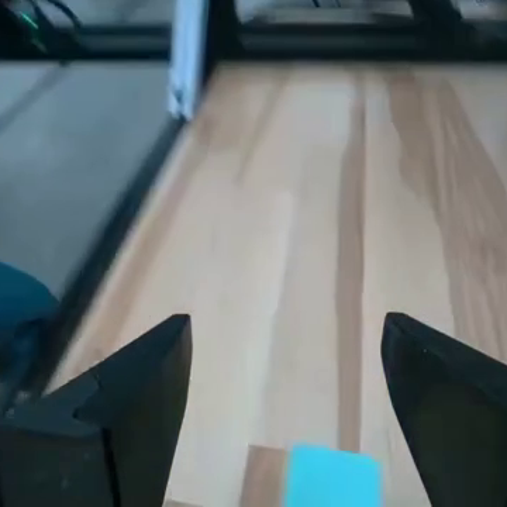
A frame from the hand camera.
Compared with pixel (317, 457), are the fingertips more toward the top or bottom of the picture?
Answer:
Top.
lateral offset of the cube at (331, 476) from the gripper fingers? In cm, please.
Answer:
1.6 cm to the right.
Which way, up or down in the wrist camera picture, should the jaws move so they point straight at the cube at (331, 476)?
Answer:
Down.
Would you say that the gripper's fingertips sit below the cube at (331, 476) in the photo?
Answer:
No.
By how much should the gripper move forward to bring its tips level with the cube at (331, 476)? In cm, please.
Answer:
About 1.1 cm.
